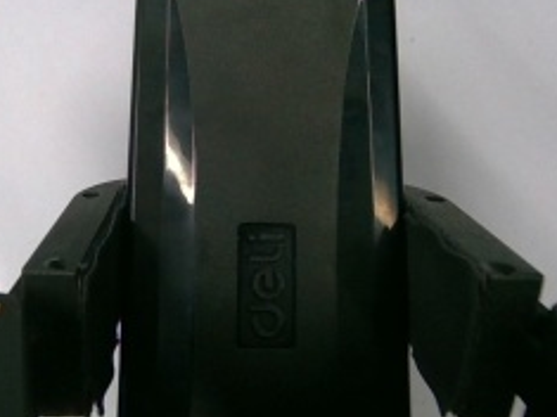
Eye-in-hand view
depth of pixel 122,264

8.0 cm

Quick check: how far is the black deli eraser at 264,169 from pixel 212,43?

2.2 cm

What's the range from the camera to the black deli eraser at 264,169?

7.9 cm

Which object, pixel 81,86 or pixel 382,366, has more distance to the camera?

pixel 81,86

